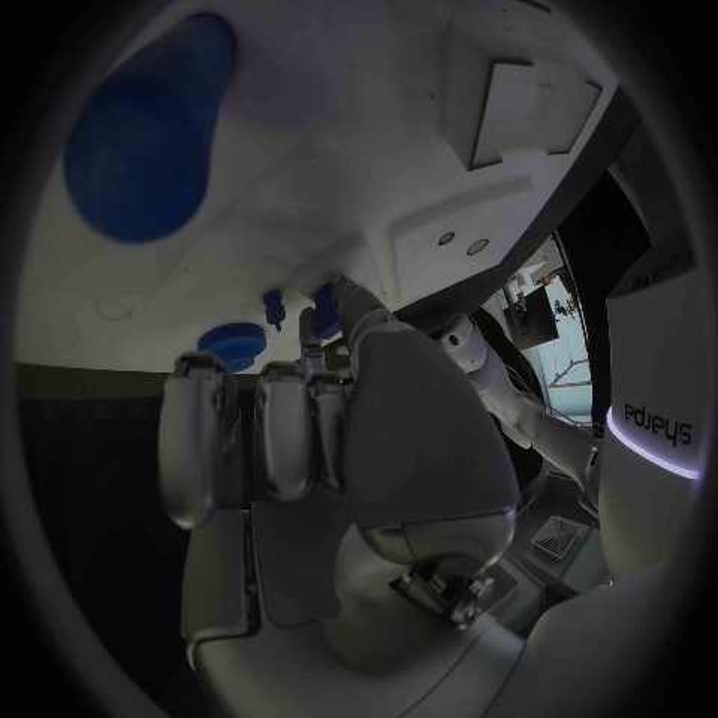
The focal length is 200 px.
- Where along the depth axis is the blue disc located at x=228, y=344, counting from the camera?
- Approximately 139 millimetres.
- Where along the depth axis is the spot at pixel x=394, y=213, counting from the camera?
- Approximately 102 millimetres.
- Where along the depth axis is the spot at pixel x=326, y=274, counting from the camera?
- Approximately 123 millimetres.
- Where along the depth axis is the spot at pixel x=509, y=228, counting from the camera?
- Approximately 136 millimetres.
- Where along the depth axis is the spot at pixel x=256, y=243, counting from the camera?
- Approximately 86 millimetres.
- Where along the depth axis is the spot at pixel x=195, y=341, counting from the camera?
- Approximately 132 millimetres.
- What is the distance between the camera and the spot at pixel x=376, y=274?
- Approximately 149 millimetres.
- Please estimate how far the spot at pixel x=376, y=274 lies from the blue disc located at x=228, y=344.
- Approximately 124 millimetres.
